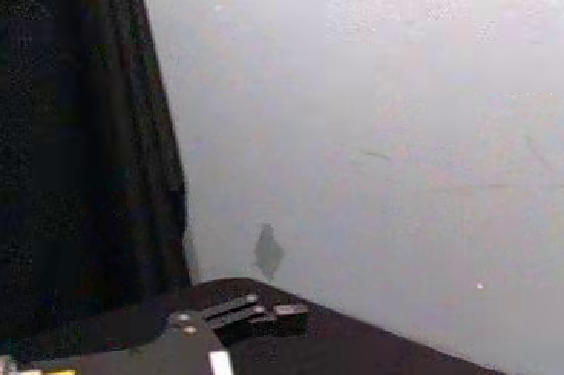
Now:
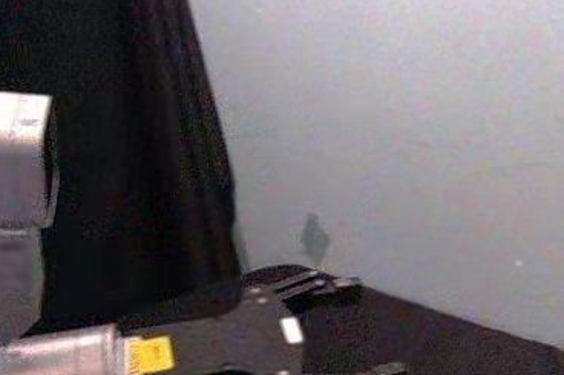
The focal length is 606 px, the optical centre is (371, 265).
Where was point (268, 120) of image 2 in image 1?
[223, 124]
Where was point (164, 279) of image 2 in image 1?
[108, 288]
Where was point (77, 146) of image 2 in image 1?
[15, 143]
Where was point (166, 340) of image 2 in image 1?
out of view
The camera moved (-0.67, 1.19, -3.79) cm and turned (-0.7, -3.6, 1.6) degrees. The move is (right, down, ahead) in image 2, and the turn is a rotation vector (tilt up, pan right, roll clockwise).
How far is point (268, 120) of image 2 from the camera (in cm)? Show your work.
Same point in image 1: (223, 124)
Lens distortion: small
Corrected for the turn = (223, 124) rotated by (0.7, 3.6, -1.6) degrees = (259, 122)
Parallax in x = 259 - 268 = -9 px, too small to triangulate
Depth: about 81.5 cm
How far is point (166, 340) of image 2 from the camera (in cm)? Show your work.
Same point in image 1: out of view, so can't triangulate
Depth: about 33.3 cm
